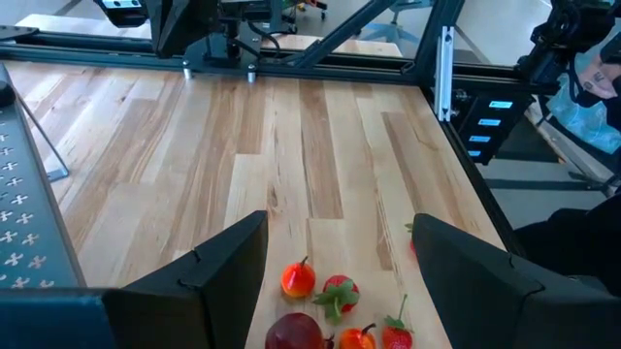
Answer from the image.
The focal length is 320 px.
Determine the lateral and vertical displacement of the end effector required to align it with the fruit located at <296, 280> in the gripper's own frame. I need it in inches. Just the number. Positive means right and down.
(-1.0, 5.1)
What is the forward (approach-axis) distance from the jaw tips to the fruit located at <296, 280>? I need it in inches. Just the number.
5.5
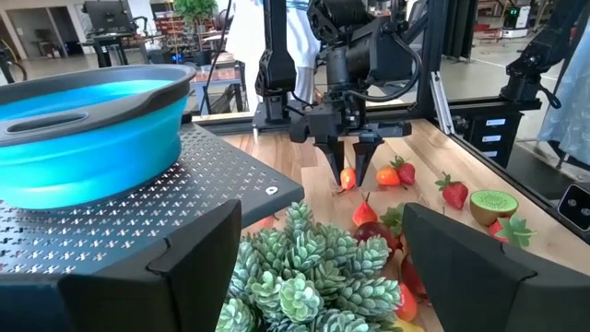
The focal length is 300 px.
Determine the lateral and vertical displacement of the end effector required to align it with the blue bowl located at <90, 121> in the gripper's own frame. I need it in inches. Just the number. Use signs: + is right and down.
(-4.9, -0.9)
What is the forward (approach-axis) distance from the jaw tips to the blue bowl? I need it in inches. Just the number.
2.6
